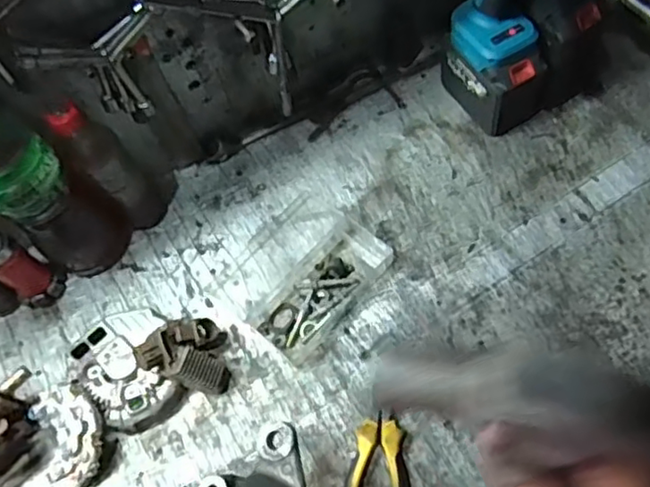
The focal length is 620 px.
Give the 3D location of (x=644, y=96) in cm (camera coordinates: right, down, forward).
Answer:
(40.7, -18.8, 74.3)

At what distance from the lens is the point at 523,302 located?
2.123ft

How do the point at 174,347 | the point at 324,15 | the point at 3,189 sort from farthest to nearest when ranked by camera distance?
1. the point at 324,15
2. the point at 174,347
3. the point at 3,189

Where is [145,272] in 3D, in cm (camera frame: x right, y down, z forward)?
(-19.9, 3.2, 72.5)

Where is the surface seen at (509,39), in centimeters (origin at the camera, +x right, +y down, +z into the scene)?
(20.2, -22.4, 65.2)

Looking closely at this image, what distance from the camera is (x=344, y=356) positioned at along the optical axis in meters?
0.649

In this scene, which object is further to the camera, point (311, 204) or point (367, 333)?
point (311, 204)

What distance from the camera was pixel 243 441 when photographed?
24.73 inches

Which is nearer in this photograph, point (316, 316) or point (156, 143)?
point (316, 316)

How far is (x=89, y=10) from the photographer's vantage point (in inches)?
21.50

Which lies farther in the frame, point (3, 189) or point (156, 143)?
point (156, 143)

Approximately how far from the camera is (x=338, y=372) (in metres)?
0.642

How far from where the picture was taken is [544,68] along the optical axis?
67.2 centimetres

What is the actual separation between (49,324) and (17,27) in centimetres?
32.9

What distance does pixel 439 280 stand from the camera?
0.670 m

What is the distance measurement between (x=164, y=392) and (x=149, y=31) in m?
0.349

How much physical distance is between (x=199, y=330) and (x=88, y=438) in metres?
0.135

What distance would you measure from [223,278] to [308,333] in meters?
0.122

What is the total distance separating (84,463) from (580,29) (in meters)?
0.658

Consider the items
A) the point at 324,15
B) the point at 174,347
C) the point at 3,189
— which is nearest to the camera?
the point at 3,189

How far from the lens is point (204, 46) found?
65.3 centimetres

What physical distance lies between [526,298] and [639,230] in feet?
0.511

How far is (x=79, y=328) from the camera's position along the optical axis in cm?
70.8
